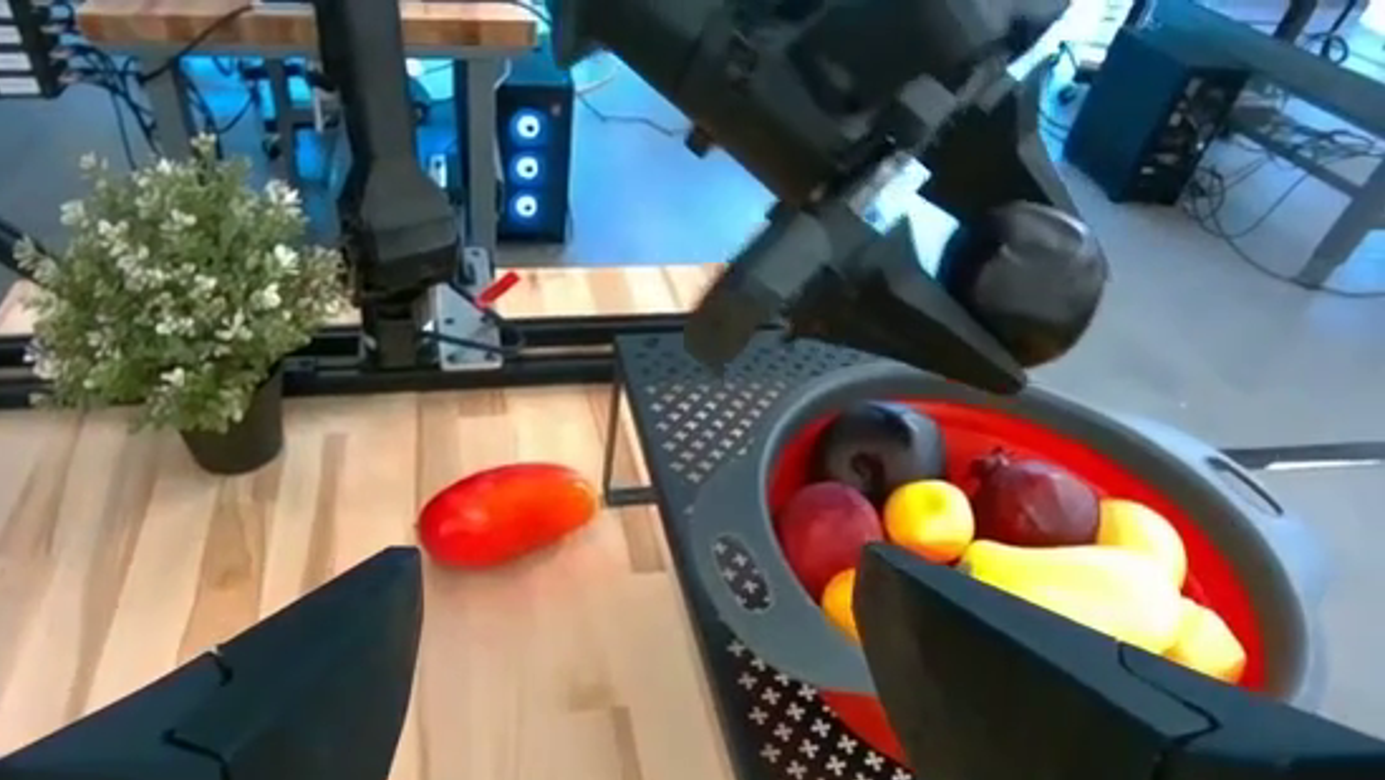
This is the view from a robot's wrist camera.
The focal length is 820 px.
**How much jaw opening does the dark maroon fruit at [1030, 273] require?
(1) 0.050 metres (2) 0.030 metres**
(1)

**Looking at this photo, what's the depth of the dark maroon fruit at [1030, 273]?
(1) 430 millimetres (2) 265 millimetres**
(2)

